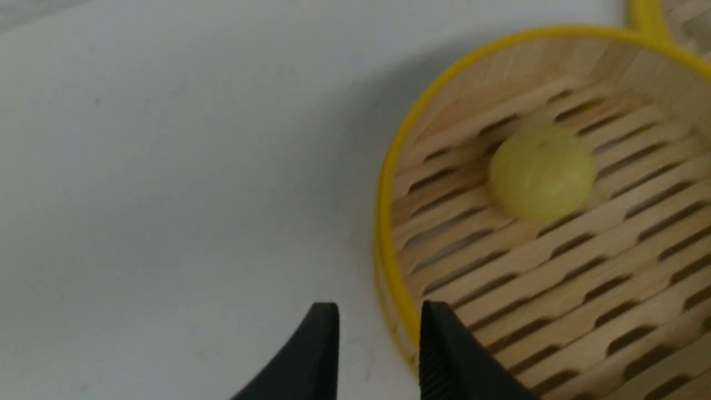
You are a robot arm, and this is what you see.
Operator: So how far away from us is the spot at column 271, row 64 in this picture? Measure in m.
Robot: It's about 0.389 m away.
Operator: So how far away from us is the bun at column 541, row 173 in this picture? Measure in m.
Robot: It's about 0.276 m away.
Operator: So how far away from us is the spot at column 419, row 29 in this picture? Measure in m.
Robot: It's about 0.402 m away.
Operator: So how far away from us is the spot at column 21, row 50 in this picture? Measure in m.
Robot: It's about 0.399 m away.
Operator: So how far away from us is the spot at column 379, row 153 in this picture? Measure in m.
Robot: It's about 0.356 m away.
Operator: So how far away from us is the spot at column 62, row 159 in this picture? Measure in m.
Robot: It's about 0.356 m away.
